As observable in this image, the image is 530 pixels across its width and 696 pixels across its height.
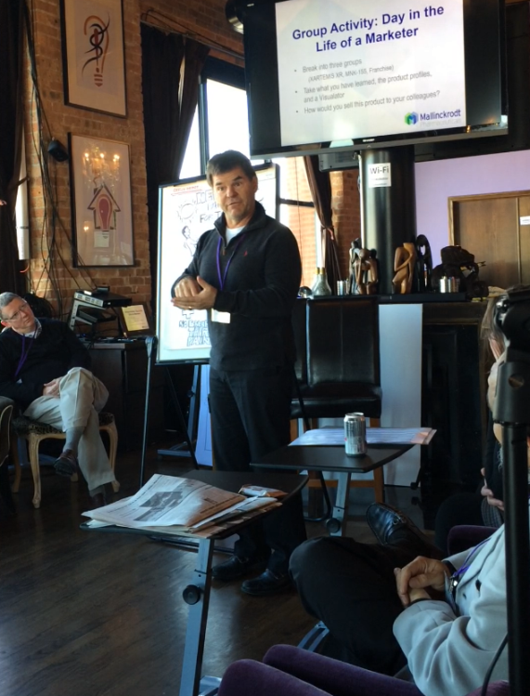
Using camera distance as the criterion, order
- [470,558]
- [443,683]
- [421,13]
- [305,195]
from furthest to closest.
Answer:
[305,195]
[421,13]
[470,558]
[443,683]

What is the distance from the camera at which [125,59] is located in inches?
221

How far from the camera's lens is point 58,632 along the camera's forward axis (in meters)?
2.34

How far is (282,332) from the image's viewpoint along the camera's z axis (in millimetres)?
2588

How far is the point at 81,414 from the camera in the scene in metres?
3.88

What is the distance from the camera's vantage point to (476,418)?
374 centimetres

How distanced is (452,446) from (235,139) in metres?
4.61

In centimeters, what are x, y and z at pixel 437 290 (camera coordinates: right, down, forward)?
(92, -31, 393)

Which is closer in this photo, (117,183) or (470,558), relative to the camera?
(470,558)

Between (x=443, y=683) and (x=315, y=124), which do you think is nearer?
(x=443, y=683)

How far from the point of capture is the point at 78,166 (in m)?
5.18

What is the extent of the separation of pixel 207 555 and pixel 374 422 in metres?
2.08

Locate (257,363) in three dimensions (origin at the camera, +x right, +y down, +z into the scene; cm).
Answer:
(-3, 5, 252)

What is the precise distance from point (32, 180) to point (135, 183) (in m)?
0.91

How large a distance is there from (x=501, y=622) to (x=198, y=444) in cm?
350

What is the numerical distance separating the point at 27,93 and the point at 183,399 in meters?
2.46

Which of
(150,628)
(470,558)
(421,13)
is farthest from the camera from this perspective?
(421,13)

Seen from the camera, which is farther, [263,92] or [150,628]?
[263,92]

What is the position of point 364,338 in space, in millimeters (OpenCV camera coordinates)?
(493, -46, 3666)

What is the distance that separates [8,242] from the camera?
4859mm

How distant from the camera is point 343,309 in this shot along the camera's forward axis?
371 cm

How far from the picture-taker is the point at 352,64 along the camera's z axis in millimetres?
4172

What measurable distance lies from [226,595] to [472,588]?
58.9 inches
